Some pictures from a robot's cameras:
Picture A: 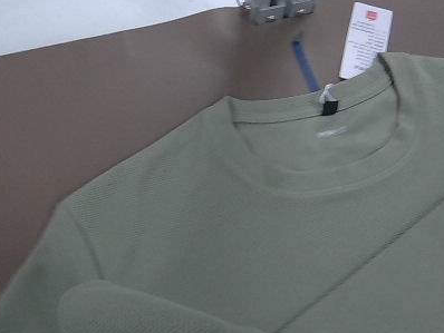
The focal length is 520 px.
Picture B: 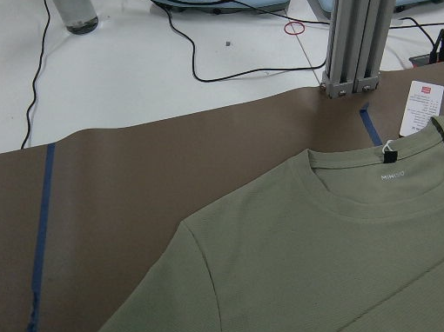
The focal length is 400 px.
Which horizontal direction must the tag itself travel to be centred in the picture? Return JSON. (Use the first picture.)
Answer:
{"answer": "left"}
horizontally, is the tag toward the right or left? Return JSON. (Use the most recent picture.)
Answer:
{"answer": "right"}
